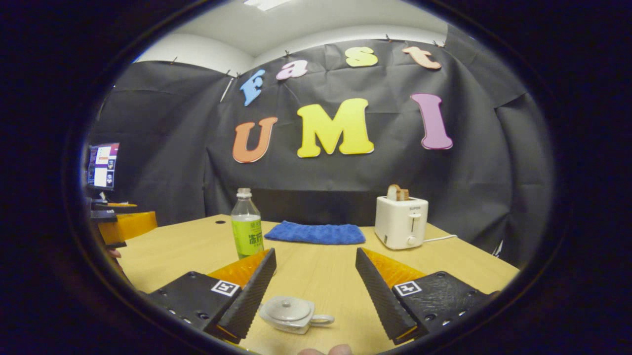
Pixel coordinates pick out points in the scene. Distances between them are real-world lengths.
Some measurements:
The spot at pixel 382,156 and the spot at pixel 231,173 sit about 841 mm from each other.
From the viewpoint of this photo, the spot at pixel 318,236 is 524 mm away.
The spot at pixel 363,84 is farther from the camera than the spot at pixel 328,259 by 270 mm.
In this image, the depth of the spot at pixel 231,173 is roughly 867 mm.
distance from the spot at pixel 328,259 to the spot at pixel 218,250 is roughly 334 mm
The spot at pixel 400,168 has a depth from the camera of 583 mm.
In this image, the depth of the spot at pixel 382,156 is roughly 611 mm.
